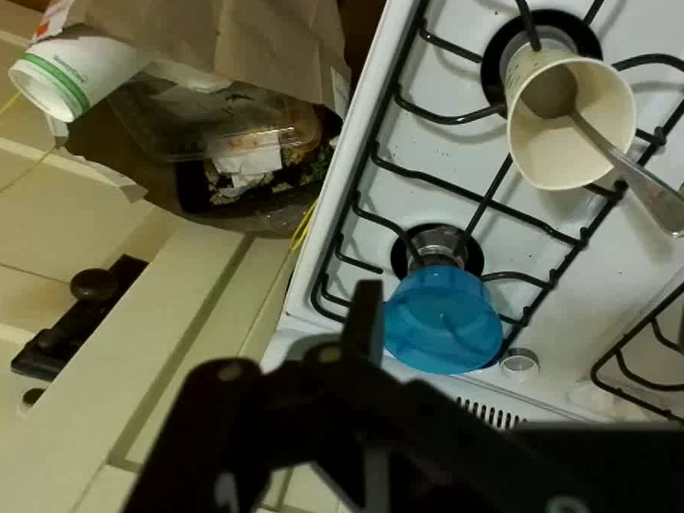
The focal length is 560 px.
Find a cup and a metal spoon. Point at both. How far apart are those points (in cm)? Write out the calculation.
Cup: at (79, 63), depth ≈ 48.2 cm
Metal spoon: at (547, 95), depth ≈ 42.1 cm
Gap across the image ≈ 39.5 cm
Depth gap = 48.2 - 42.1 = 6.1 cm
Distance = √(gap across the image² + depth gap²) = √(39.5² + 6.1²) = 40.0 cm
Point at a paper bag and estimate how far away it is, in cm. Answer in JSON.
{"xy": [237, 21], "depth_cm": 55.7}
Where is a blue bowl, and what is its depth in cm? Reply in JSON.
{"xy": [443, 324], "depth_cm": 58.3}
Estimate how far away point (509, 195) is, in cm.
54.2
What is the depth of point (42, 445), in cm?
51.8
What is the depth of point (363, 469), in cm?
9.9
